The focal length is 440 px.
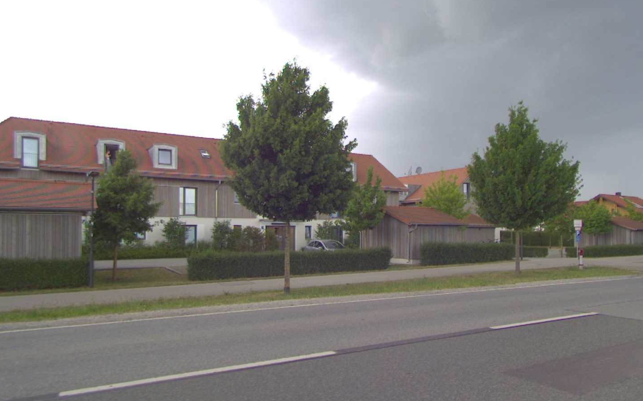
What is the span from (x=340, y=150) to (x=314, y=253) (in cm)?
865

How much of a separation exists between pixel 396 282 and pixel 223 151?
755cm

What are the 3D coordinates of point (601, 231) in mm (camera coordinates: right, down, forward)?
(26454, 2865, 43057)

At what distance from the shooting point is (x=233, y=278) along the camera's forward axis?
58.9 ft

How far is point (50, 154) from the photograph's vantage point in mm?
29632

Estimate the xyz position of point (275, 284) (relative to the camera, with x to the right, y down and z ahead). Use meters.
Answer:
(-1.75, 3.05, 16.48)

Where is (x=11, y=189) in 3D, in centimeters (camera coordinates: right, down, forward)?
(-1222, -43, 1690)

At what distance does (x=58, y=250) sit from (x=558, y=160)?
798 inches

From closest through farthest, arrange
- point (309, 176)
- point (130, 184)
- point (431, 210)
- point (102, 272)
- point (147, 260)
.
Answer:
point (309, 176) → point (130, 184) → point (102, 272) → point (147, 260) → point (431, 210)

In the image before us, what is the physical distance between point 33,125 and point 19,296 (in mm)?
23880

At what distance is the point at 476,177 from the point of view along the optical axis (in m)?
21.2

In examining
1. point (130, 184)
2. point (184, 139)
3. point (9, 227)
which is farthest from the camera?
point (184, 139)

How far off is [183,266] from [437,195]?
18.4 meters

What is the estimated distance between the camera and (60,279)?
15861 mm

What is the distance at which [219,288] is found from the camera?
50.8 feet

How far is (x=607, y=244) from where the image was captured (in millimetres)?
36197

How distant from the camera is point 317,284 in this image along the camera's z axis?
1615 centimetres

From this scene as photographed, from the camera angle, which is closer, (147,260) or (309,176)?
(309,176)

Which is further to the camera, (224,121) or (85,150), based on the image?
(85,150)

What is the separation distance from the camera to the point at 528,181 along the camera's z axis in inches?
750

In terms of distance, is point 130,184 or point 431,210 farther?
point 431,210

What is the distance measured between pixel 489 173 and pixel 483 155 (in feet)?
3.70

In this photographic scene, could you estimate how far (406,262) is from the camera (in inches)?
1036
